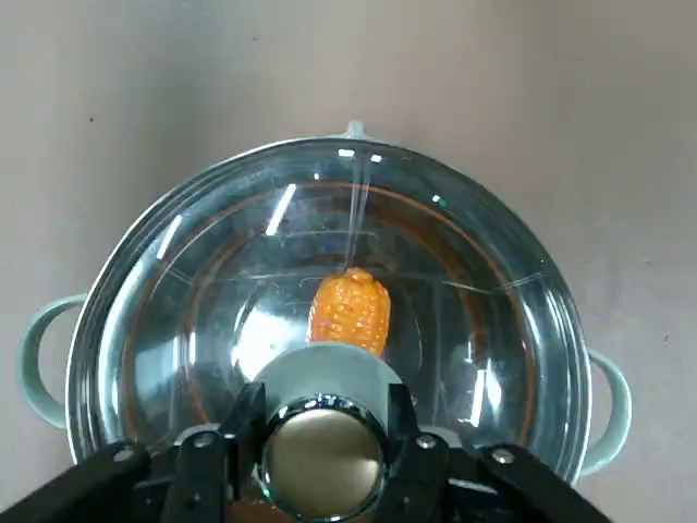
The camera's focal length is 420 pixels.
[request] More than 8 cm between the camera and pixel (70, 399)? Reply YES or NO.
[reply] YES
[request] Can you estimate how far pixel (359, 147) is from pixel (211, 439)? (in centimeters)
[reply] Close to 15 cm.
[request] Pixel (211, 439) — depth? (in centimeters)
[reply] 11 cm from the camera.
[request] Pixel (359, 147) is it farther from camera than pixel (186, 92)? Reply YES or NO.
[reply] NO
